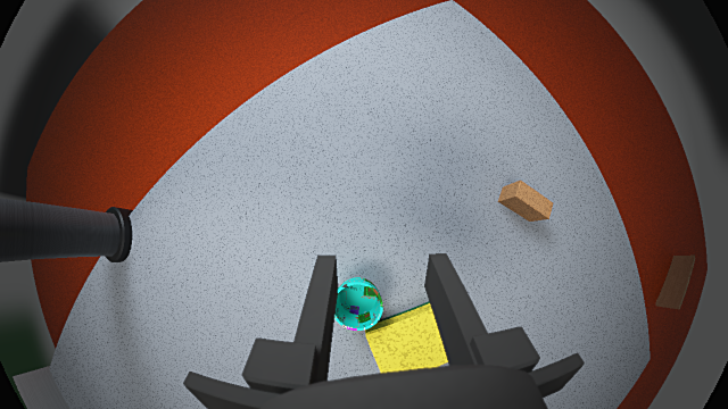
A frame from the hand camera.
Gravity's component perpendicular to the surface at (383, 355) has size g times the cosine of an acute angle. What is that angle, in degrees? 0
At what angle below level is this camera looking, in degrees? 82
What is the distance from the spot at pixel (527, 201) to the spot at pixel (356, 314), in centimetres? 22
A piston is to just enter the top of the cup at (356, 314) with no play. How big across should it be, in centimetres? 4
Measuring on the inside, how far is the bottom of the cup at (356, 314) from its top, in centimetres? 4
